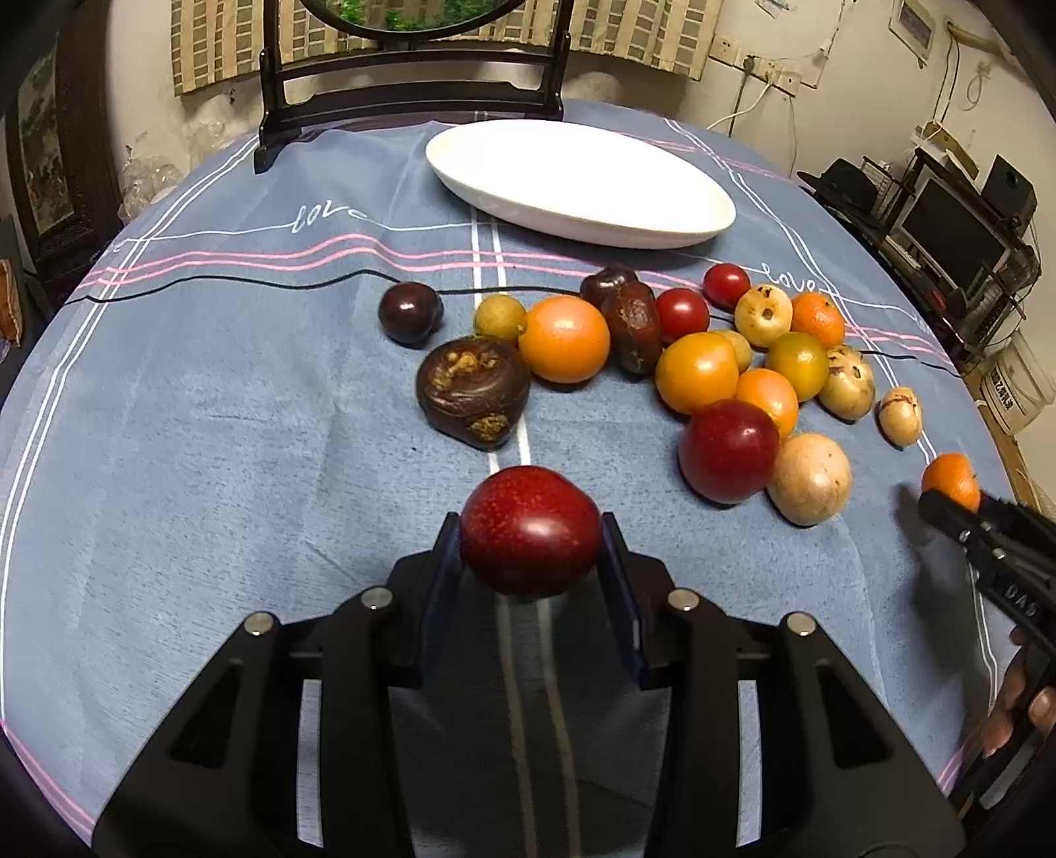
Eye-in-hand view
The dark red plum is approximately 0.04 m in width.
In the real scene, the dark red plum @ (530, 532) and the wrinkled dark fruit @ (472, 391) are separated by 0.06 m, point to point.
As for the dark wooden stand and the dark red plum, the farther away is the dark wooden stand.
